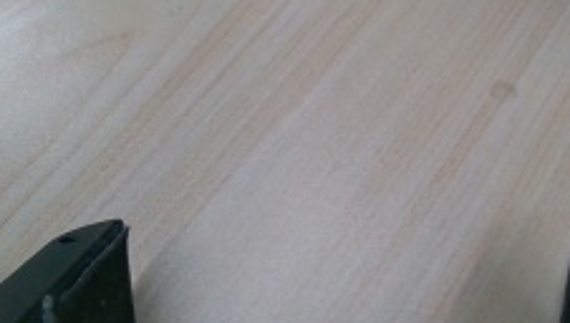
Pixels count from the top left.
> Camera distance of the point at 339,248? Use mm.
It's 108 mm away.
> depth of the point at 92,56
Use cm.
The point at 92,56 sits about 13.7 cm away.
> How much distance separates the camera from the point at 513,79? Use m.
About 0.133 m from the camera.
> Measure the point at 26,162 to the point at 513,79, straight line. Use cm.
Just about 11.4 cm.
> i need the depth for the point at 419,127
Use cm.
That's 12.5 cm.
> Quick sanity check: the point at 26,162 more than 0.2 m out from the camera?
No
